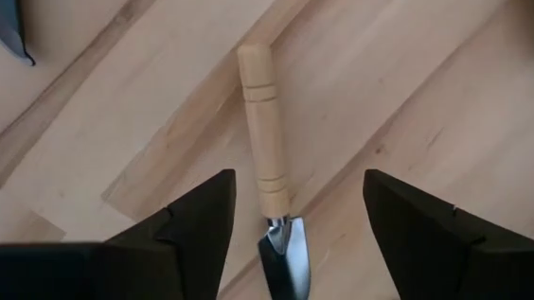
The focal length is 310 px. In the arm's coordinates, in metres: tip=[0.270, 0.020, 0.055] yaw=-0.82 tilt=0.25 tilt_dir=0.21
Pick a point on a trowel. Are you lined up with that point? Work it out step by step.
Trowel: at (283, 243)
Where the gripper would land: (280, 154)
Gap right in the image ~ 0.003 m
Gap up in the image ~ -0.054 m
Image right, in the arm's axes = (cos(yaw), sin(yaw)) = (cos(-0.82), sin(-0.82)) = (0.682, -0.731)
Image up, in the arm's axes = (-sin(yaw), cos(yaw)) = (0.731, 0.682)
Move = gap right * image right + gap up * image up = 0.003 * (0.682, -0.731) + (-0.054) * (0.731, 0.682) = (-0.037, -0.039) m
New position = tip + move = (0.270, 0.020) + (-0.037, -0.039) = (0.233, -0.019) m
Distance to move = sqrt((-0.037)**2 + (-0.039)**2) = 0.054 m
Lined up (within 0.02 m)? 0.054 >= 0.02, so no
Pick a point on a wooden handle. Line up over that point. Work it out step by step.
Wooden handle: at (258, 78)
Where the gripper would land: (280, 154)
Gap right in the image ~ -0.012 m
Gap up in the image ~ 0.040 m
Image right, in the arm's axes = (cos(yaw), sin(yaw)) = (cos(-0.82), sin(-0.82)) = (0.682, -0.731)
Image up, in the arm's axes = (-sin(yaw), cos(yaw)) = (0.731, 0.682)
Move = gap right * image right + gap up * image up = -0.012 * (0.682, -0.731) + 0.040 * (0.731, 0.682) = (0.021, 0.036) m
New position = tip + move = (0.270, 0.020) + (0.021, 0.036) = (0.291, 0.056) m
Distance to move = sqrt(0.021**2 + 0.036**2) = 0.042 m
Lined up before moving (within 0.02 m)? 0.042 >= 0.02, so no
